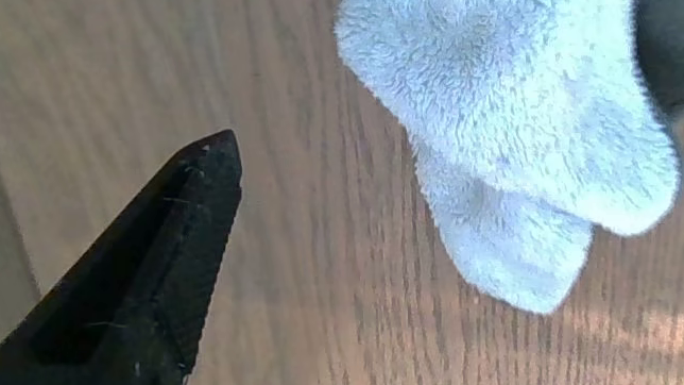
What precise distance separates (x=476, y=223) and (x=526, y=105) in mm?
77

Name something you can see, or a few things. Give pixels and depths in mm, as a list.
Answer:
- cloth (510, 99): 181 mm

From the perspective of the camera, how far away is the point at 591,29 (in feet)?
0.584

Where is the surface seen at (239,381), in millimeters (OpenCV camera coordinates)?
(-49, 93, 351)

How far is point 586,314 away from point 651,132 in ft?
0.383

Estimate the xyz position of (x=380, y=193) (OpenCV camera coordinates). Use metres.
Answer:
(0.016, 0.000, 0.287)

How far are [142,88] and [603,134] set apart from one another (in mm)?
185

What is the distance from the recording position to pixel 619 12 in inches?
7.18

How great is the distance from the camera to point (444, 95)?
0.185 m

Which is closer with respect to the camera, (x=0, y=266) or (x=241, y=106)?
(x=241, y=106)

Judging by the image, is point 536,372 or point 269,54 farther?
point 536,372

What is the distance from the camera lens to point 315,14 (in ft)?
0.851

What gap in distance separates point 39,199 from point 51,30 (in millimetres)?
80

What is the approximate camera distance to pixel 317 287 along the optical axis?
31.5 cm

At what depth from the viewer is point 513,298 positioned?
0.265 meters

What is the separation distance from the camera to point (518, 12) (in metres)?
0.176

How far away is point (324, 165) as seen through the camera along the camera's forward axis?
0.287m

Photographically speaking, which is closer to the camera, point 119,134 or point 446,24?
point 446,24
